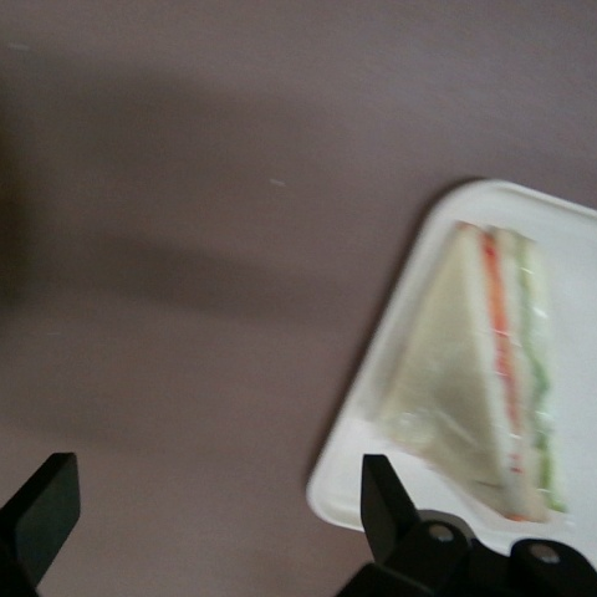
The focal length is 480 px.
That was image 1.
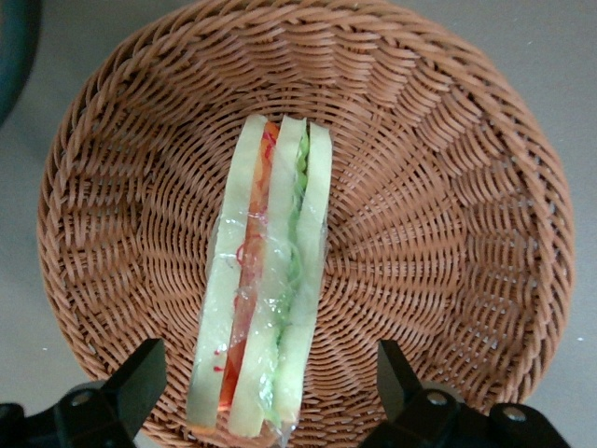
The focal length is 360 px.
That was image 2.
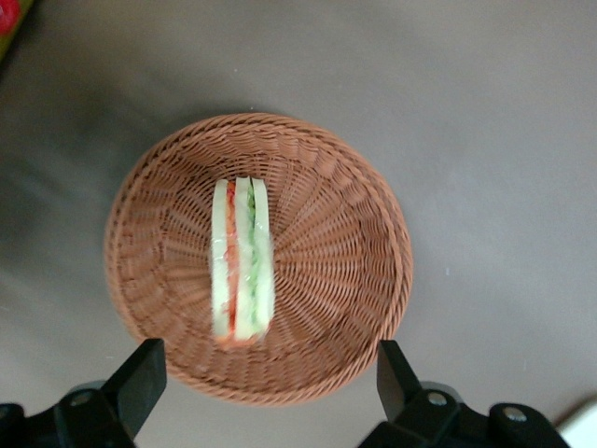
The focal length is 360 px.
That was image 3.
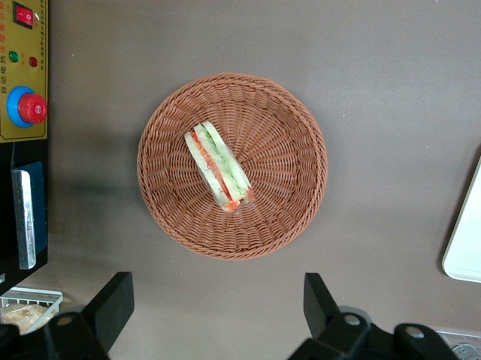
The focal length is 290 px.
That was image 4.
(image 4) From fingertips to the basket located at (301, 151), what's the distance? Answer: about 34.0 centimetres
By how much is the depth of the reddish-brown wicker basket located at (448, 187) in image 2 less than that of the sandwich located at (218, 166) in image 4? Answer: 19.2 centimetres
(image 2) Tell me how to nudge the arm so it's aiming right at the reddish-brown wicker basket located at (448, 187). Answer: 10.1 centimetres to the right, 6.7 centimetres up
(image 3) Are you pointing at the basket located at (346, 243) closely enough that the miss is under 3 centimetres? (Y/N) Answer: N
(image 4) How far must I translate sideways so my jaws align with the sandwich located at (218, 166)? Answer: 2.0 centimetres to the left
